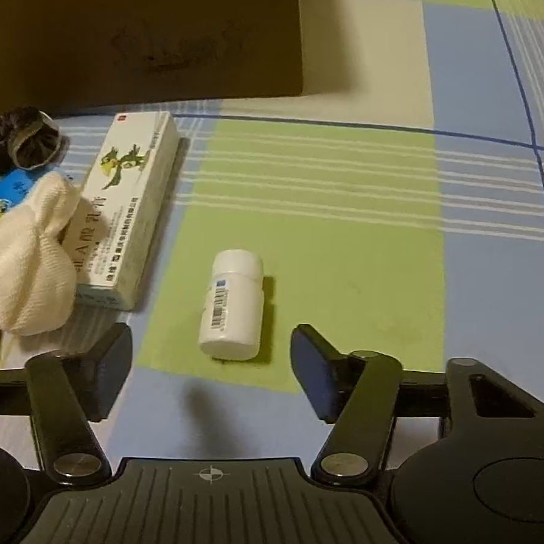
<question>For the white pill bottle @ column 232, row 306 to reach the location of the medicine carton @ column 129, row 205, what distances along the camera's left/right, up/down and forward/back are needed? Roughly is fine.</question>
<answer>left: 5 cm; up: 5 cm; forward: 4 cm</answer>
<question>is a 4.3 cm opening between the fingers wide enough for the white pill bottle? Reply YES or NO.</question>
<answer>YES</answer>
